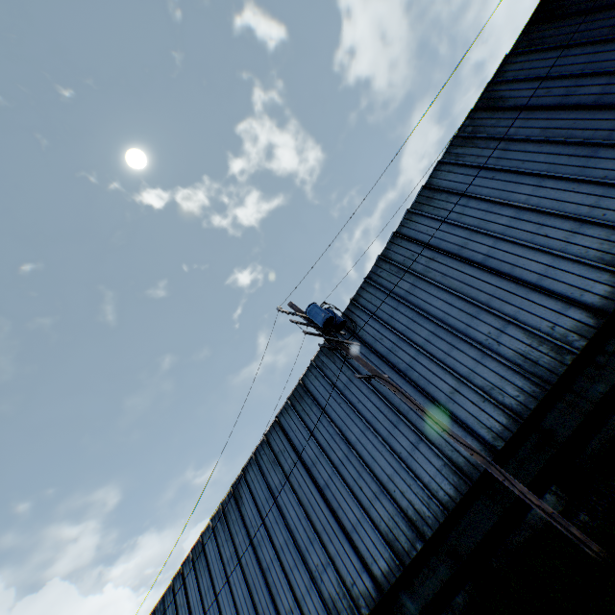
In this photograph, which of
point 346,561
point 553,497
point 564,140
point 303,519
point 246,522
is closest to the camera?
point 553,497

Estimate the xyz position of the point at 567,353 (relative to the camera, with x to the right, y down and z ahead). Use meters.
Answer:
(8.74, 1.54, 10.34)

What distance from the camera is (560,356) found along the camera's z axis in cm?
1045

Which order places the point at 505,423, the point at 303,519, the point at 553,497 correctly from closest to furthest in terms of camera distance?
the point at 553,497 → the point at 505,423 → the point at 303,519

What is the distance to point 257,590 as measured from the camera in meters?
16.2

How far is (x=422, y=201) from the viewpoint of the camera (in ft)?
53.3

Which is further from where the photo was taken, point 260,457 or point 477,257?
point 260,457

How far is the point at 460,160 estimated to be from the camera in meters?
15.4

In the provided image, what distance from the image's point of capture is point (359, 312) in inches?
667

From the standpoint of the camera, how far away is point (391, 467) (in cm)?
1327

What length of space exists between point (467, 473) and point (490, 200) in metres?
11.3

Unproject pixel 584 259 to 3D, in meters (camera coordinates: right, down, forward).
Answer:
(9.62, -1.65, 10.67)

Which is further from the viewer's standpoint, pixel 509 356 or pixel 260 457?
pixel 260 457

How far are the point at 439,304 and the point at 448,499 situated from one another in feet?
25.4

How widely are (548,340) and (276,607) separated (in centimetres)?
1738

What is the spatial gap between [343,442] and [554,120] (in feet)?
55.8

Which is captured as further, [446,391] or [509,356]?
[446,391]

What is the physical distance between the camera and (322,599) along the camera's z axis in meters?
13.7

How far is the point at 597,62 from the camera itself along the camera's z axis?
12359 mm

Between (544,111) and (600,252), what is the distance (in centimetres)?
706

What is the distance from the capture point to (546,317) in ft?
36.2

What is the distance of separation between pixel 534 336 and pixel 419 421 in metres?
5.47

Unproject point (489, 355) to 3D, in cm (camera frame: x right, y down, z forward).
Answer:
(707, 185, 1194)
